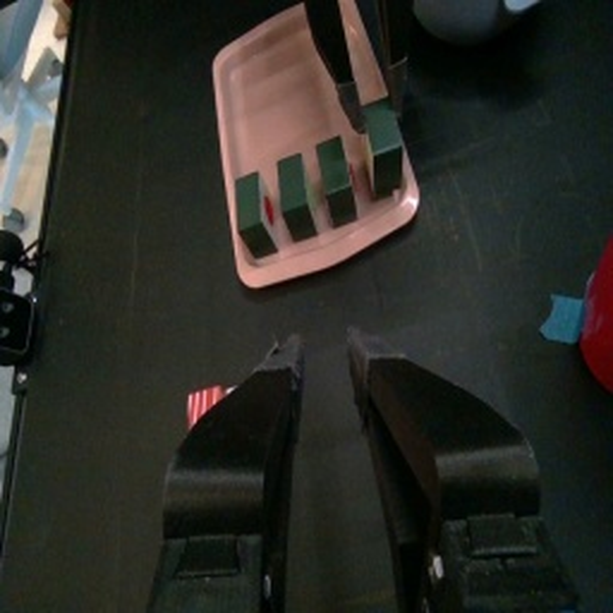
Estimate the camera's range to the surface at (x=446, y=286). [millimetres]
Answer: Approx. 270 mm.
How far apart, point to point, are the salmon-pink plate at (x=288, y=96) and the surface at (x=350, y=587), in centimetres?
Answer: Approx. 30.5 cm.
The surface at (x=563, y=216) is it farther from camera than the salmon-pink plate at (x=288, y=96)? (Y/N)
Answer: N.
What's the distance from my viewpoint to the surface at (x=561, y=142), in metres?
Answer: Approx. 0.284 m.
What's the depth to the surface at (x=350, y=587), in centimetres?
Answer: Approx. 22.7 cm.
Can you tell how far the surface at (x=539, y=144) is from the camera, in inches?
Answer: Approx. 11.3 in.
